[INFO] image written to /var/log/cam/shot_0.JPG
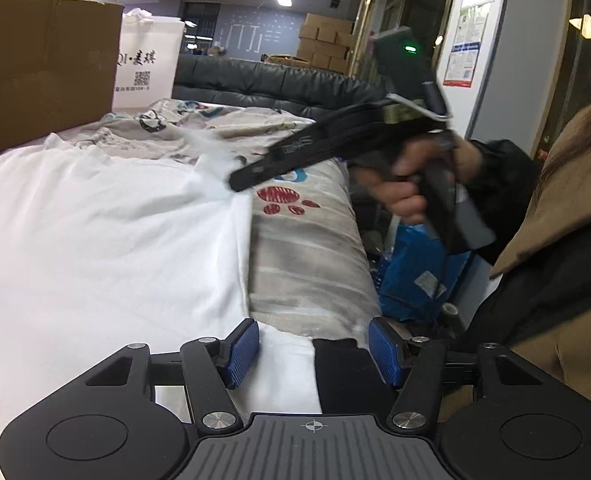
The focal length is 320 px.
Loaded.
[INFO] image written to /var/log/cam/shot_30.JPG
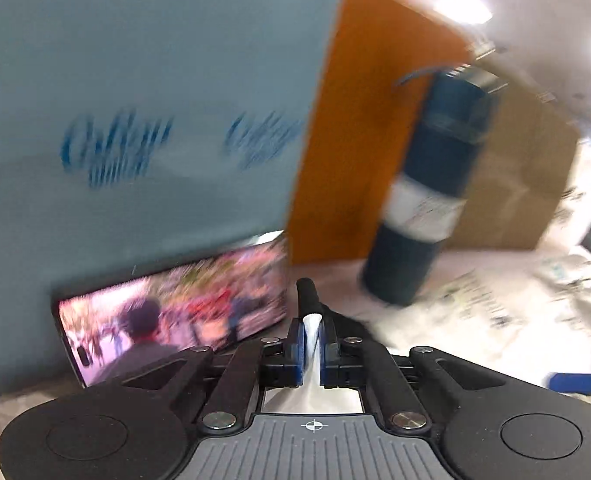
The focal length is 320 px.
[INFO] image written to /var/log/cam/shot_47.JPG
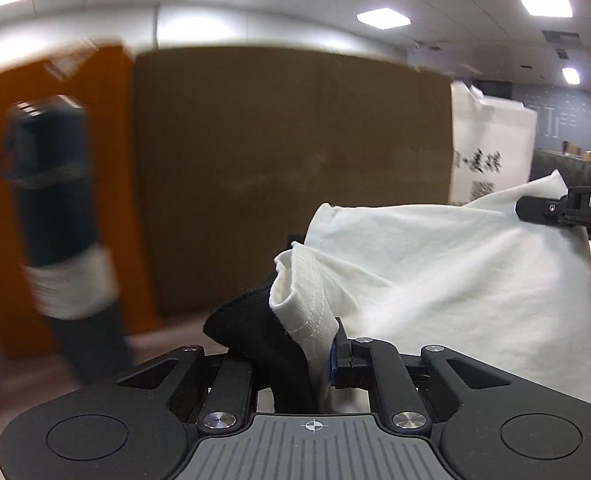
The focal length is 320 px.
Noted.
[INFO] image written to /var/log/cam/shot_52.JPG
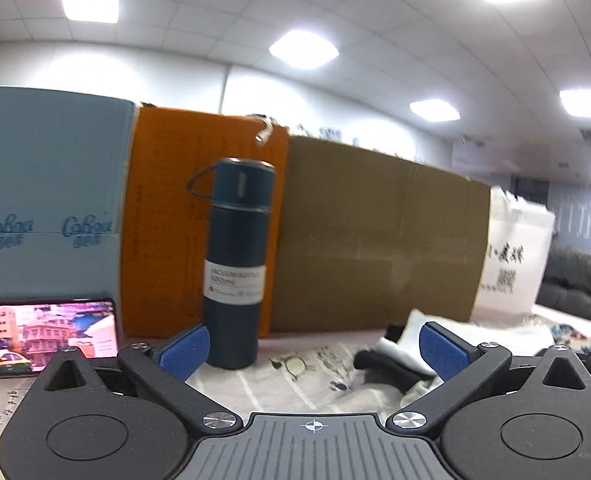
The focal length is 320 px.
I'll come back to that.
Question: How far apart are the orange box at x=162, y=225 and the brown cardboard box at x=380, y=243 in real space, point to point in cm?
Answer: 31.5

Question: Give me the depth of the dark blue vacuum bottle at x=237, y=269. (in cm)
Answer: 32.8

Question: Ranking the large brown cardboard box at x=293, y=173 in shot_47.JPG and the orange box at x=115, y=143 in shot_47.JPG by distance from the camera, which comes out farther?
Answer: large brown cardboard box

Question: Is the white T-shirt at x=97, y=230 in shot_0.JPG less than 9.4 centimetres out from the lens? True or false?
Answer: false

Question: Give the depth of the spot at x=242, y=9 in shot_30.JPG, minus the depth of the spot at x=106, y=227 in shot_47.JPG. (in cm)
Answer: -12.8

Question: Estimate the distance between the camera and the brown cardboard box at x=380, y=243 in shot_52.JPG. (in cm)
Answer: 48.8

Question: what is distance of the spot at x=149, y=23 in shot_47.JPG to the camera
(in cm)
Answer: 281.4

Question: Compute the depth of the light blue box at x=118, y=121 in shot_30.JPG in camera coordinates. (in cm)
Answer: 12.9

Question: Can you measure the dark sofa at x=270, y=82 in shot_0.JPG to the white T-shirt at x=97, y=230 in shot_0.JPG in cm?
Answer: 175.7

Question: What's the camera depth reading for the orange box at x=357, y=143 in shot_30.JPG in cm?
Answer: 29.1

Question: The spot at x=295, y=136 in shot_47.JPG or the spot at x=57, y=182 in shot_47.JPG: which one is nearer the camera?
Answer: spot at x=57, y=182 in shot_47.JPG

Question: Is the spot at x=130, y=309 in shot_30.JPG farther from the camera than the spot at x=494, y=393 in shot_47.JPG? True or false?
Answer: true

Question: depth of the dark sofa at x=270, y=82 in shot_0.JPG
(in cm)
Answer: 172.9

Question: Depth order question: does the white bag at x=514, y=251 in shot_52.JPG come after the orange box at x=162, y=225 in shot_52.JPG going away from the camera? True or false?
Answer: true

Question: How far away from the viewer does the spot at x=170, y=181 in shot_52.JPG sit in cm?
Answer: 36.8

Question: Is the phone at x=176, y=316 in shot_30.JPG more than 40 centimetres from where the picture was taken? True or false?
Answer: false

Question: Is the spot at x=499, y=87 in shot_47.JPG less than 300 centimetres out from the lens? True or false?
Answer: false

